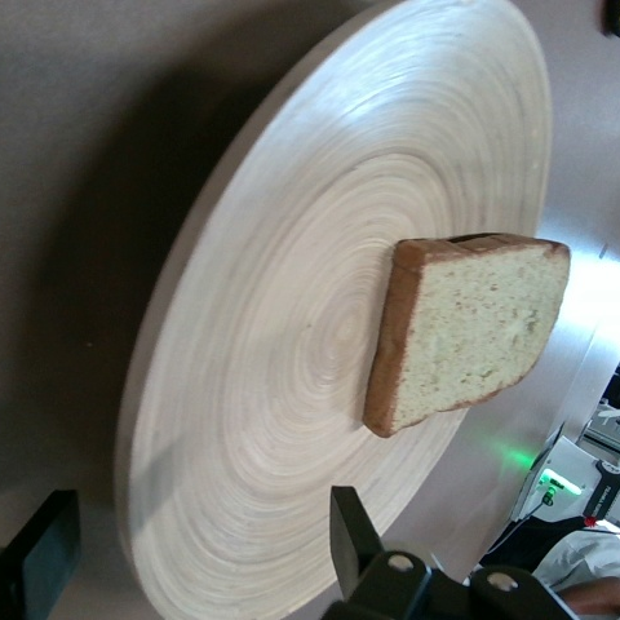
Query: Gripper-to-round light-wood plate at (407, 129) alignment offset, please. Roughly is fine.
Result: right by 8 cm and up by 14 cm
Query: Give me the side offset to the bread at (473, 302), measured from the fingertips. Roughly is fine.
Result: right by 14 cm
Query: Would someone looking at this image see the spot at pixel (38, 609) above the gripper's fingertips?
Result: no
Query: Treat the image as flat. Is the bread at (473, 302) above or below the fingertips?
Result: above
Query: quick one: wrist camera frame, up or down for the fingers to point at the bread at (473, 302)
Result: up
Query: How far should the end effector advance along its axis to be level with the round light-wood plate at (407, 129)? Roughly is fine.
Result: ~6 cm
